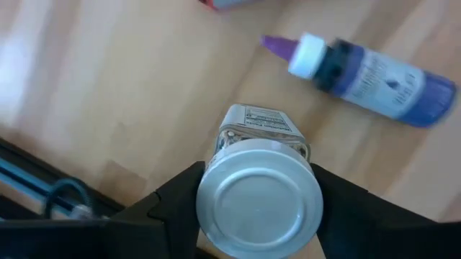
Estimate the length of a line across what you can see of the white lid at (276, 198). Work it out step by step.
True size ≈ 4.2 cm
Edges: (197, 198), (322, 198)
Size in the image = 322 − 197 = 125 px
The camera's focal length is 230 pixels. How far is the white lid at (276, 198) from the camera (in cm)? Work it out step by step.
Distance from the camera = focal length × true size ÷ size in the image = 230 × 4.2 ÷ 125 = 7.7 cm
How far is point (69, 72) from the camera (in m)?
0.17
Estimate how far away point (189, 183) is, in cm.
8.2
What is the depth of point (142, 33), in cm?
16.1
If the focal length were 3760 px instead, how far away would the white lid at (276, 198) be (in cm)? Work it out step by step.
Distance from the camera = focal length × true size ÷ size in the image = 3760 × 4.2 ÷ 125 = 126.3 cm
